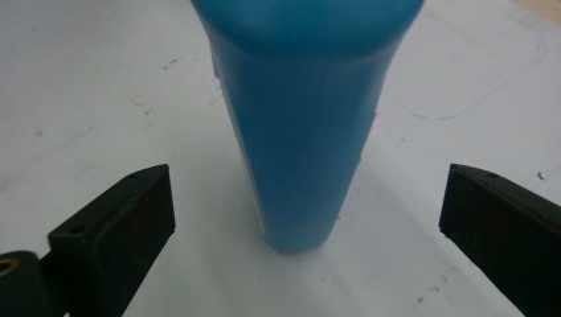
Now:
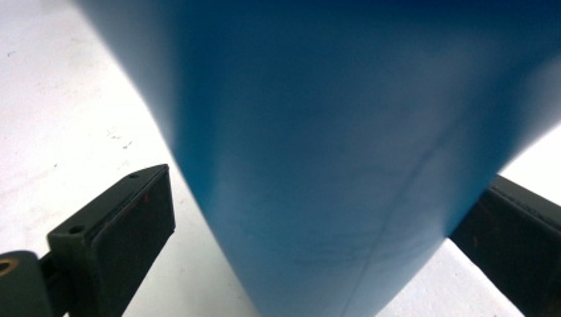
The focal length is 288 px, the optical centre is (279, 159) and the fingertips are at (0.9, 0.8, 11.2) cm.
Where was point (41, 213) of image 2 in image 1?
[85, 164]
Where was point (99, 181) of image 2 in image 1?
[128, 140]
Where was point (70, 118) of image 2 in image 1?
[98, 87]
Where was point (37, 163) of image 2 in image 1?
[75, 125]
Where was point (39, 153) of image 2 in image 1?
[75, 117]
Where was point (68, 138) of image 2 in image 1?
[98, 104]
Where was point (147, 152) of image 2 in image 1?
[166, 117]
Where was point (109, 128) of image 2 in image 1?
[132, 97]
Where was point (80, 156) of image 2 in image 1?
[110, 120]
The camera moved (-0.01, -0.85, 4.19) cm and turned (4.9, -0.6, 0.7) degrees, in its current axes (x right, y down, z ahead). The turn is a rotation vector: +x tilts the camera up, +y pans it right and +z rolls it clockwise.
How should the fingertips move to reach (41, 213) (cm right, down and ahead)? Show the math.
Same point in image 1: (85, 164)
Lens distortion: small
Corrected for the turn = (85, 164) rotated by (-4.9, 0.6, -0.7) degrees = (89, 191)
Shift in x = 89 - 41 = 48 px
Pixels from centre = 89 - 279 = -190 px
Depth = (focal length * move right - pixels from centre * move ahead) / shift = (288 * (-0.01) - (-190) * 4.19) / 48 = (-2.88 - (-796.1)) / 48 = 793.22 / 48 = 16.5 cm
Right of the camera: about -13.8 cm
Down from the camera: about 3.1 cm
Offset = (right, down, depth) - fingertips = (-13.8, 3.1, 16.5) - (0.9, 0.8, 11.2) = (-14.7, 2.3, 5.3) cm
Would closing now pinch that exact spot? no
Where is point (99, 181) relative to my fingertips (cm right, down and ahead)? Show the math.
Same point in image 1: (128, 140)
Lens distortion: small
Corrected for the turn = (128, 140) rotated by (-4.9, 0.6, -0.7) degrees = (132, 167)
Shift in x = 132 - 99 = 33 px
Pixels from centre = 132 - 279 = -147 px
Depth = (focal length * move right - pixels from centre * move ahead) / shift = (288 * (-0.01) - (-147) * 4.19) / 33 = (-2.88 - (-615.93)) / 33 = 613.05 / 33 = 18.6 cm
Right of the camera = (x - centre x) * depth / focal length = (99 - 279) * 18.6 / 288 = -11.6 cm
Down from the camera = (y - centre y) * depth / focal length = (181 - 159) * 18.6 / 288 = 1.4 cm
Offset = (right, down, depth) - fingertips = (-11.6, 1.4, 18.6) - (0.9, 0.8, 11.2) = (-12.5, 0.6, 7.4) cm
Would closing now pinch that exact spot? no
